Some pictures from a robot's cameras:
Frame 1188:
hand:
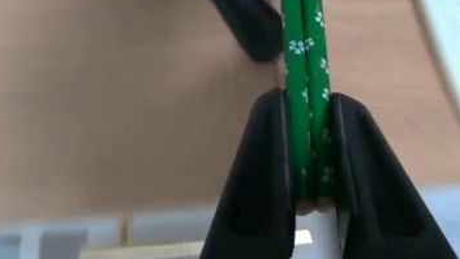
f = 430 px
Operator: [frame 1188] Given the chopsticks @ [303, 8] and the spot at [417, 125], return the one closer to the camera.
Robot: The chopsticks @ [303, 8].
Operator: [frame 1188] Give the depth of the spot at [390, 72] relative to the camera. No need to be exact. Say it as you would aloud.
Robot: Two hundred twenty-six millimetres.
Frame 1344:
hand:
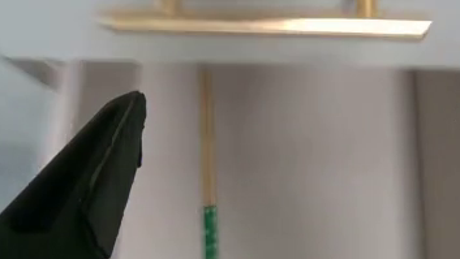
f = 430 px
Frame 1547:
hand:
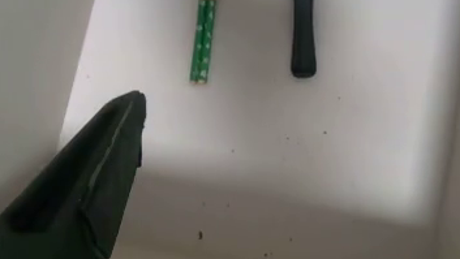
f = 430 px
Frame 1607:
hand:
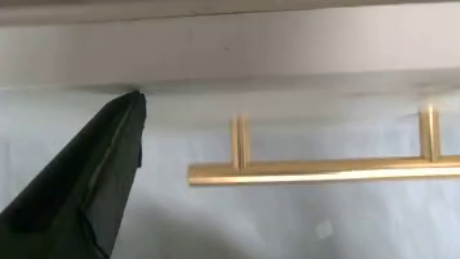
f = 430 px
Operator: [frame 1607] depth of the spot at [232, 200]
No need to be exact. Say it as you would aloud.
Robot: Two hundred eighty-two millimetres.
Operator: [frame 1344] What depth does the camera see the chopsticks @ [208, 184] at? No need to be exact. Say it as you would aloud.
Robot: Four hundred seventy-one millimetres.
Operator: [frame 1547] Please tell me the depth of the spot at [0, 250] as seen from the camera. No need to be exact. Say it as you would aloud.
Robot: Seventy-four millimetres.
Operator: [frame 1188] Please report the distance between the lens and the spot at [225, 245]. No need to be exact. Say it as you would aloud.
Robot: Seventy-eight millimetres.
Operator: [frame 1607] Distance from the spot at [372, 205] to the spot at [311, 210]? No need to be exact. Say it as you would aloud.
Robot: Thirty-eight millimetres.
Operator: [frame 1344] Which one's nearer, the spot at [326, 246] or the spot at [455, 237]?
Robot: The spot at [455, 237].
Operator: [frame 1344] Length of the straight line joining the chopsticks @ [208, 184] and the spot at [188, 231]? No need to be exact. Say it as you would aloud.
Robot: Fifty-three millimetres.
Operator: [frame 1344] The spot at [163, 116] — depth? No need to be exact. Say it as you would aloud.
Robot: Four hundred eighty-nine millimetres.
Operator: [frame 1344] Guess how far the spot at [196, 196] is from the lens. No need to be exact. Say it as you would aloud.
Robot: Four hundred seventy-four millimetres.
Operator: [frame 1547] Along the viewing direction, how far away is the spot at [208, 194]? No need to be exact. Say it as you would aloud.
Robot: Three hundred fifty-three millimetres.
